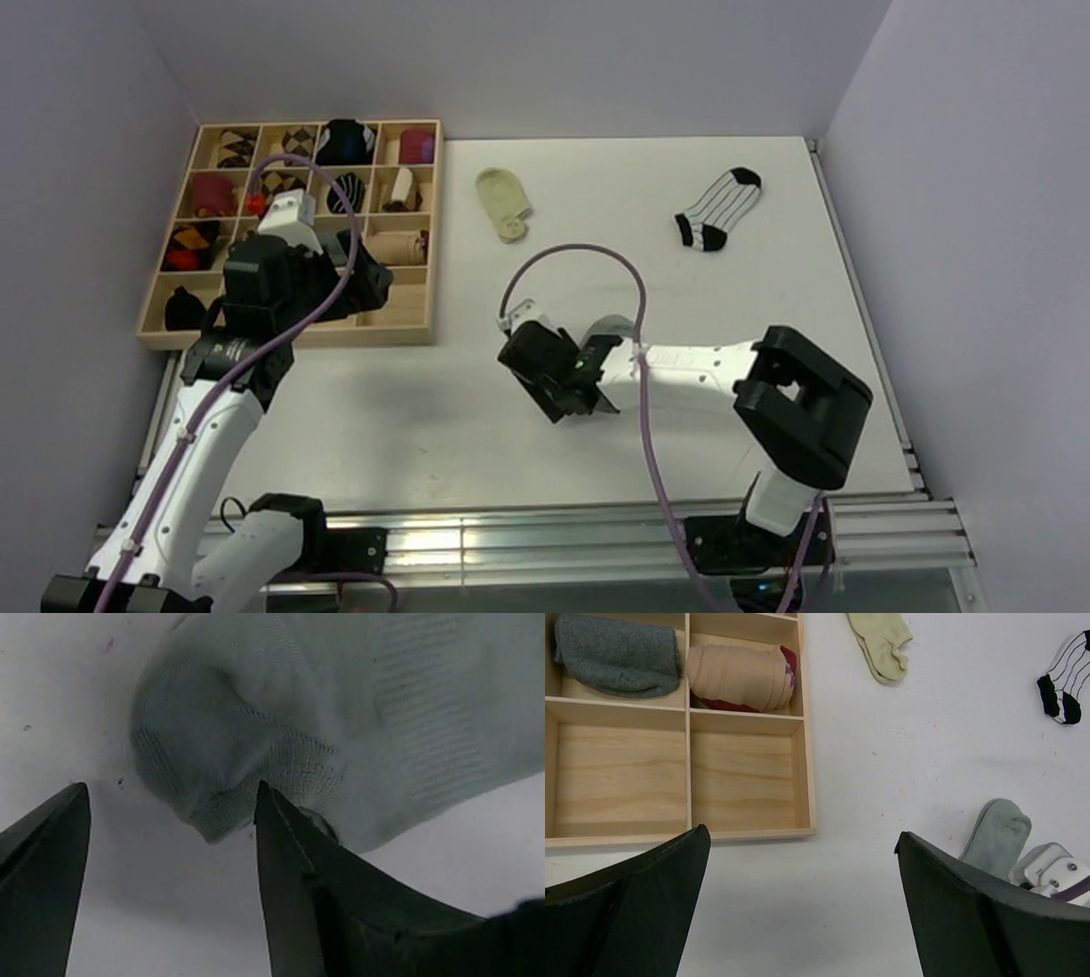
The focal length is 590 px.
Q: Looking at the image, does the plain grey sock at (404, 672) sit to the right of the end effector?
A) No B) Yes
A: B) Yes
Q: how far forward along the gripper's axis is the plain grey sock at (404, 672) relative to the finger tips
A) 4 cm B) 2 cm
A: A) 4 cm
